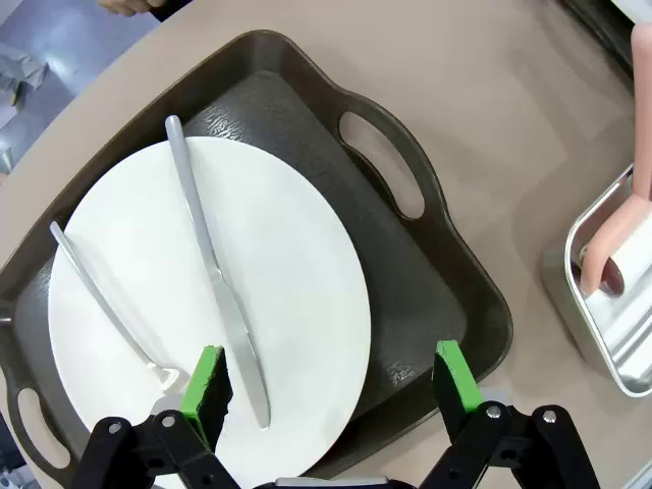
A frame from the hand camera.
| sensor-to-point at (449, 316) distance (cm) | 23 |
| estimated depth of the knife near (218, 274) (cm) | 23 |
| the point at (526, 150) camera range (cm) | 24 |
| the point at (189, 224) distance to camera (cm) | 24 |
